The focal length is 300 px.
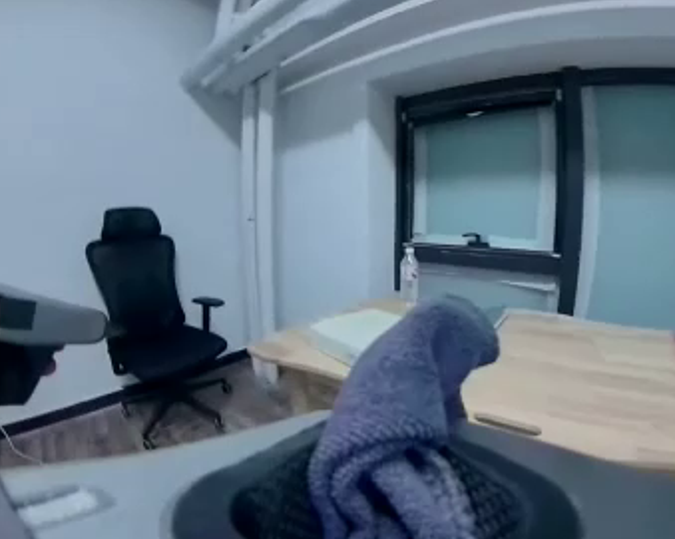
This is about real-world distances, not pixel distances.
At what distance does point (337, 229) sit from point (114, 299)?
4.226 ft

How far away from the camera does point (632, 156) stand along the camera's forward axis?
906mm

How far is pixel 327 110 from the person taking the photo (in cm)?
162.8

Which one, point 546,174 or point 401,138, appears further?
point 401,138

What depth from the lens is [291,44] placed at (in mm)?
1341

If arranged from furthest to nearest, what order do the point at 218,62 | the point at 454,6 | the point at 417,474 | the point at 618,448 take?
the point at 218,62 > the point at 454,6 > the point at 618,448 > the point at 417,474

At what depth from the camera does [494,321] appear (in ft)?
2.764

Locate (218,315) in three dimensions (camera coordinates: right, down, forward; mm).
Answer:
(-867, 330, 2142)

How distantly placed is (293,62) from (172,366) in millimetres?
1802

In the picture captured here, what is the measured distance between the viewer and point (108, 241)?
149.7 centimetres

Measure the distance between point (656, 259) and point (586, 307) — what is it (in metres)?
0.395

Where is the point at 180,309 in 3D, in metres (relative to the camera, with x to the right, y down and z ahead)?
(-0.982, 0.247, 1.806)

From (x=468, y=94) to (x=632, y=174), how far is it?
0.892 m

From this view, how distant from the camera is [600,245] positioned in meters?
1.063

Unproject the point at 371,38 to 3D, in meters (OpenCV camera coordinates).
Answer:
(0.142, -1.192, 1.318)

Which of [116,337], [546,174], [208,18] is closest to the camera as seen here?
[546,174]

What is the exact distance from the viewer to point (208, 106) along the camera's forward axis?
189.6cm

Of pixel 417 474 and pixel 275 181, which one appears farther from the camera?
pixel 275 181

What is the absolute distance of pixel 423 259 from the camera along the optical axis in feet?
5.421

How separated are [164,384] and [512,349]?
1.903 metres

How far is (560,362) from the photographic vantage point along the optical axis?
597 mm

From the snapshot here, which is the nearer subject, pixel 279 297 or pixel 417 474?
pixel 417 474

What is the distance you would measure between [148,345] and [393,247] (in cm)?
148.9
